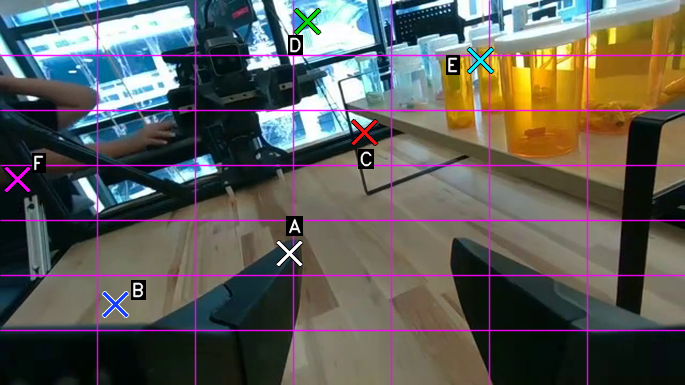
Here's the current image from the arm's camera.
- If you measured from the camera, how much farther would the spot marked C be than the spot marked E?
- about 21.4 inches
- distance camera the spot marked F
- about 22.8 inches
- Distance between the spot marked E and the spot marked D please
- about 136.8 inches
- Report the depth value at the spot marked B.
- about 16.8 inches
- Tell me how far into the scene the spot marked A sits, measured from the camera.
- about 3.6 inches
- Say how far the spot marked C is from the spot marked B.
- about 23.0 inches
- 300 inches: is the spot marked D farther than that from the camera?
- nope
